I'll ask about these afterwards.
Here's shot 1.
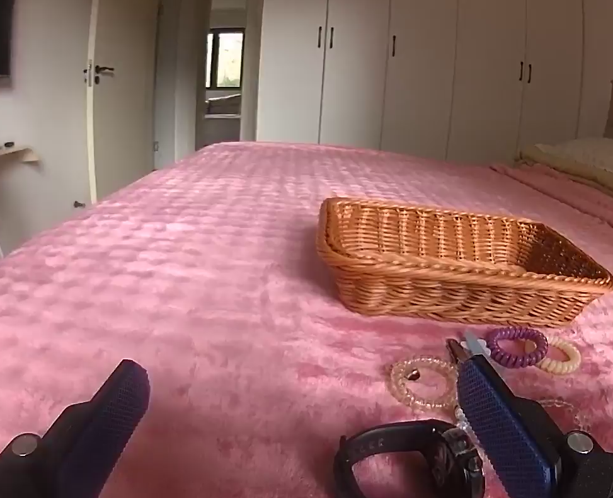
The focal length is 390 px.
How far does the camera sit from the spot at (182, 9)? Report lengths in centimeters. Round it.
328 centimetres.

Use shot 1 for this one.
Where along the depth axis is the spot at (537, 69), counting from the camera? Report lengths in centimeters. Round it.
193 centimetres.

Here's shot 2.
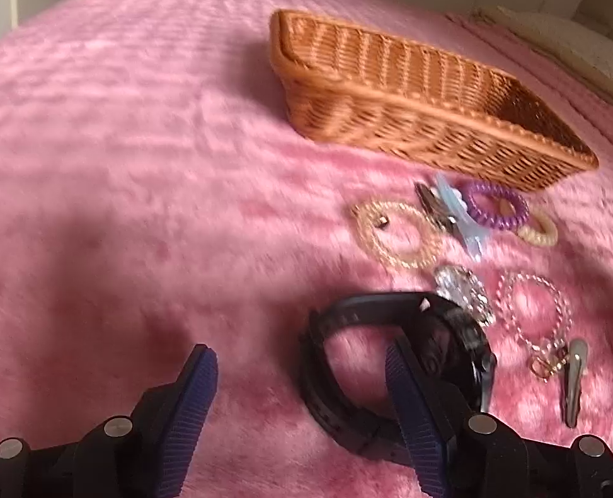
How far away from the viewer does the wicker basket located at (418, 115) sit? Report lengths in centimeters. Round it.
23 centimetres.

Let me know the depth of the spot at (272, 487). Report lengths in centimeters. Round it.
11 centimetres.

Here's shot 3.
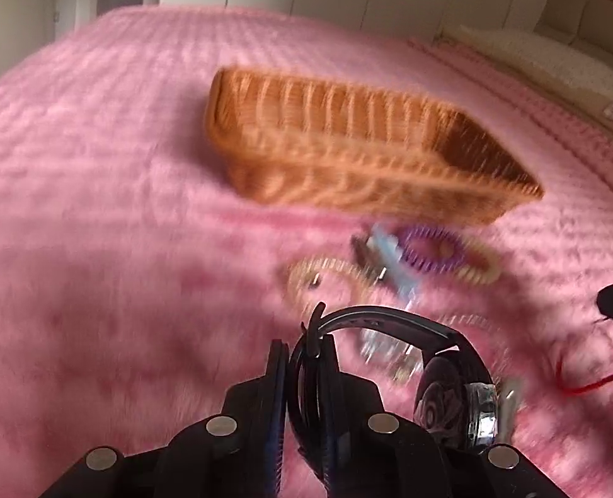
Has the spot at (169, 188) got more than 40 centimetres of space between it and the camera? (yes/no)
No.

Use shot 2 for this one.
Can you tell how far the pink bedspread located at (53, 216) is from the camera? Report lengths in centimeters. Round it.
16 centimetres.

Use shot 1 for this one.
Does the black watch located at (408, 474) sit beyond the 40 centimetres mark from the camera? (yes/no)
No.

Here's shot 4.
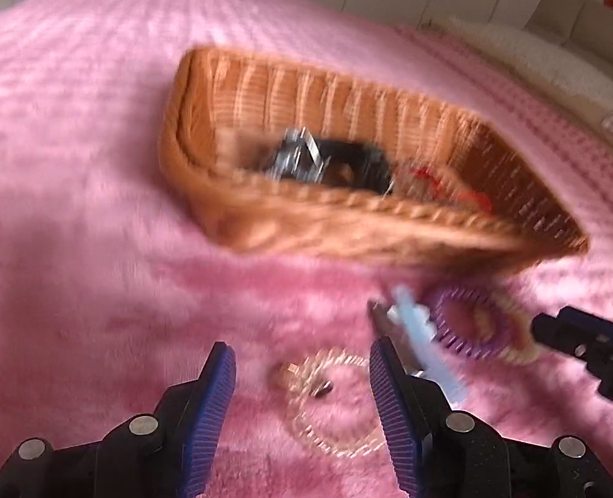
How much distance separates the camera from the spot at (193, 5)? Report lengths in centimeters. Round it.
63 centimetres.

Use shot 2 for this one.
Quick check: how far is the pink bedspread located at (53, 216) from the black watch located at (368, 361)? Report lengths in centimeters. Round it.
16 centimetres.

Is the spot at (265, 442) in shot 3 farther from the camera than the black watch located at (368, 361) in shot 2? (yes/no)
No.

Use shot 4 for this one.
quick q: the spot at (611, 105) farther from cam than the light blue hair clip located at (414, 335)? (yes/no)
Yes.

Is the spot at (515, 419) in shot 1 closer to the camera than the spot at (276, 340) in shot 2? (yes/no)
Yes.

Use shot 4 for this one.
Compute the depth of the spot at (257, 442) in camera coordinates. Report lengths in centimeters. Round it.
13 centimetres.

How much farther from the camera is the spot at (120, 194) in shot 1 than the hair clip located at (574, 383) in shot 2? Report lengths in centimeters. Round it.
50 centimetres.

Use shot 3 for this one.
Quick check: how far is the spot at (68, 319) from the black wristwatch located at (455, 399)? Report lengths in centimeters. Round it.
19 centimetres.

